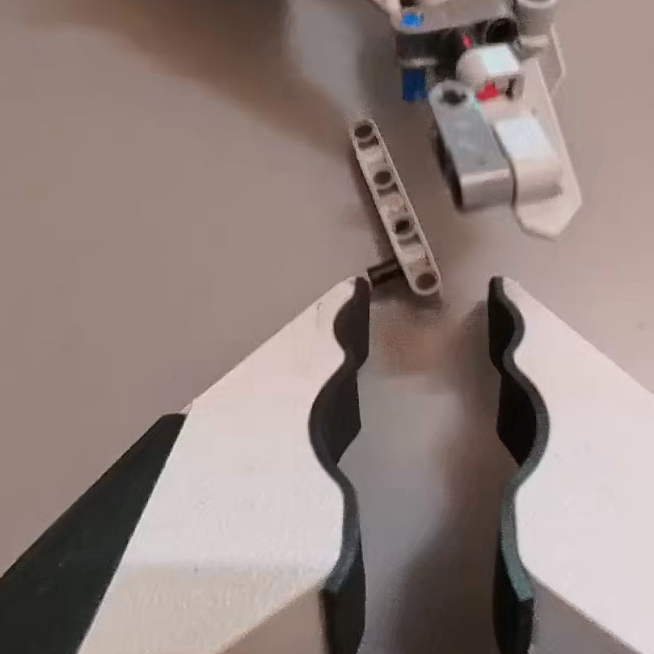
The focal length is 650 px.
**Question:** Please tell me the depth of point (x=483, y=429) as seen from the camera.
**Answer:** Around 147 mm.

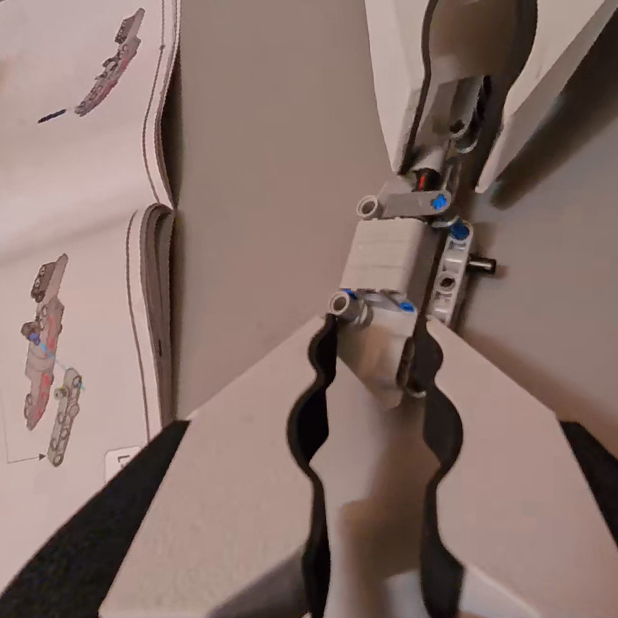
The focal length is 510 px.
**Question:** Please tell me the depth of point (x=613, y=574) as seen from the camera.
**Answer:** Around 59 mm.

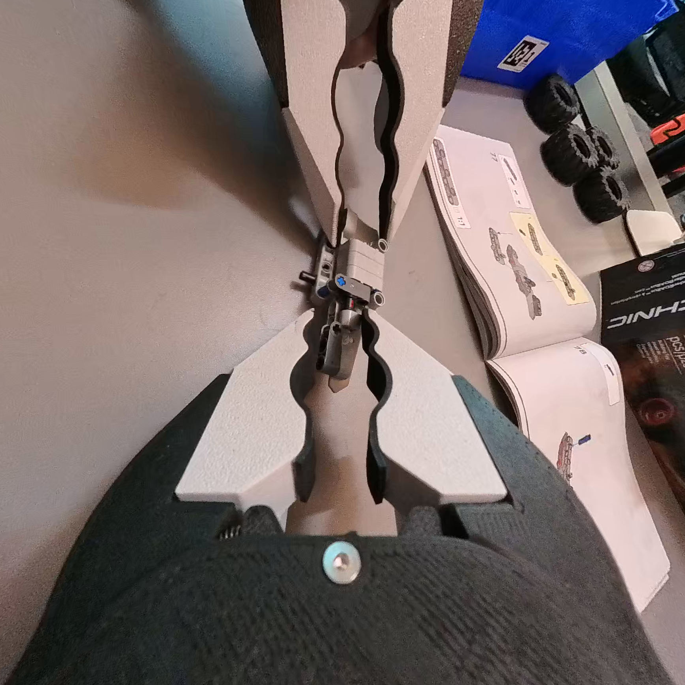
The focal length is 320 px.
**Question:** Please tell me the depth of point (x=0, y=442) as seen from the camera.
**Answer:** Around 106 mm.

